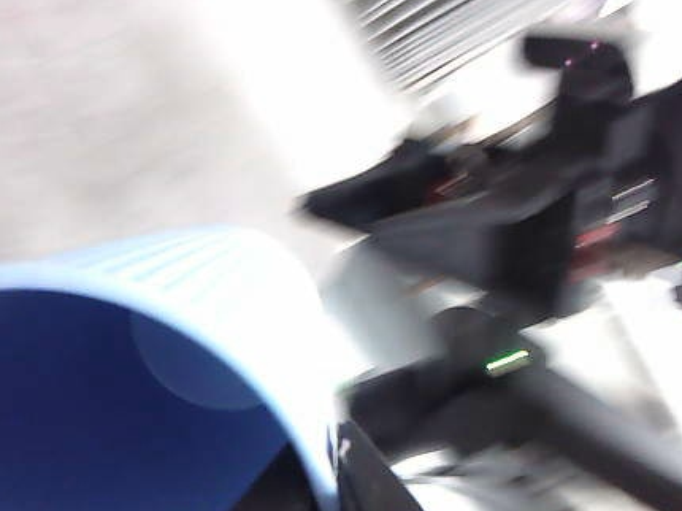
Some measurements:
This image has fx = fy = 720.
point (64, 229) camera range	0.351 m
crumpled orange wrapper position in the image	not found
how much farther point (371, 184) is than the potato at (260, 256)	not visible
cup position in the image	(48, 478)
